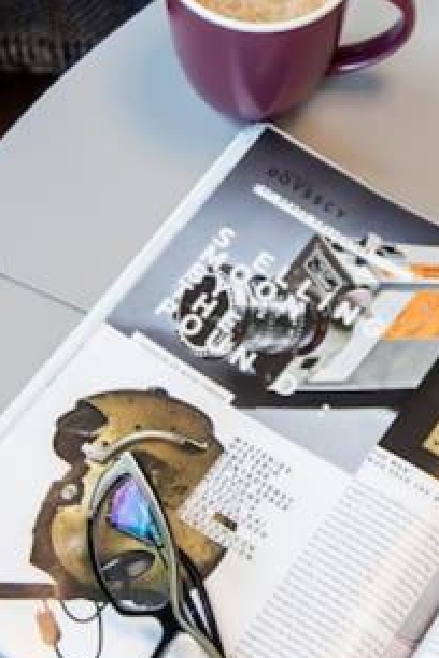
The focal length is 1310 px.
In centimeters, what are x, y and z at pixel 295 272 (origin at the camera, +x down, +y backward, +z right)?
(-3, -66, 4)

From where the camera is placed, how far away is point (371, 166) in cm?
69

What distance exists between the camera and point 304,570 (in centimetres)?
59

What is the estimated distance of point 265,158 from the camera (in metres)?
0.69

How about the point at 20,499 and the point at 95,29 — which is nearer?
the point at 20,499

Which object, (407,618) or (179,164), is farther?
(179,164)

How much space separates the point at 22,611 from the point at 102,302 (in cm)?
15

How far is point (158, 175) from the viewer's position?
2.24 feet

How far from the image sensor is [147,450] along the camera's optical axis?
61 cm

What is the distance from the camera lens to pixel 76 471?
61cm

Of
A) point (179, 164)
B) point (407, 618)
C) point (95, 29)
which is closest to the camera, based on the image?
point (407, 618)

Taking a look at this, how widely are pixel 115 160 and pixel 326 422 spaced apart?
0.59 ft

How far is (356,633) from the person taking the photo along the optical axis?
1.89ft

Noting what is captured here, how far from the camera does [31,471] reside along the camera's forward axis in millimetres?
608

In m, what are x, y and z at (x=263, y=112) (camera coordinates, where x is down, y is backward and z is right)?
(-0.11, -0.68, 0.02)

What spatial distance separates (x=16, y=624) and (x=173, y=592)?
0.07 m

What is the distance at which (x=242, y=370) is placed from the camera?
0.64 m

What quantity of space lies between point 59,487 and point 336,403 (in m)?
0.13

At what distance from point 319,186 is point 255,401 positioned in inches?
4.9

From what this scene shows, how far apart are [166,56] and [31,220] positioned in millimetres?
123

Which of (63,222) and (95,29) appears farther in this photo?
(95,29)

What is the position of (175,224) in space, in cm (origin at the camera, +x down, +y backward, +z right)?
(-5, -67, -2)

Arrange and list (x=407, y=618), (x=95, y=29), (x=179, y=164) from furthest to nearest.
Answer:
1. (x=95, y=29)
2. (x=179, y=164)
3. (x=407, y=618)
